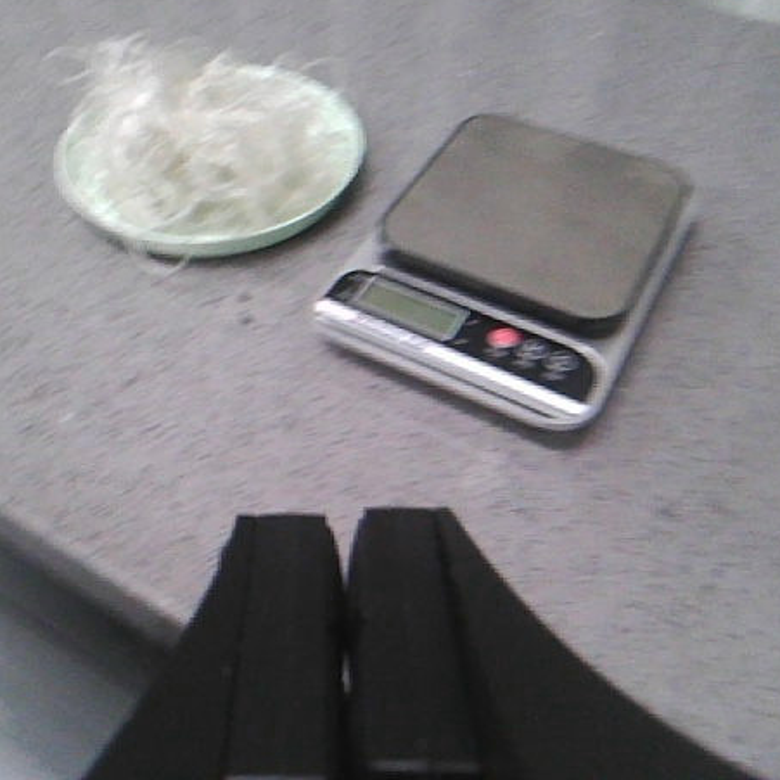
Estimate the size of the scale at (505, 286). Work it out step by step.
True size ≈ 14.1 cm
Edges: (395, 203), (643, 321)
Apparent size = √((643 − 395)² + (321 − 203)²) = 275 px
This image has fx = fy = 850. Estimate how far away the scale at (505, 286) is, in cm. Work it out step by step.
Depth = focal length × true size ÷ apparent size = 850 × 14.1 ÷ 275 = 43.6 cm
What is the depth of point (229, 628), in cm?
8.6
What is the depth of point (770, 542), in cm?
36.4
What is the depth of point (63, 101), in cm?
59.9
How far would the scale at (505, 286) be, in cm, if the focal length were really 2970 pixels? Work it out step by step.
Depth = focal length × true size ÷ apparent size = 2970 × 14.1 ÷ 275 = 152.3 cm
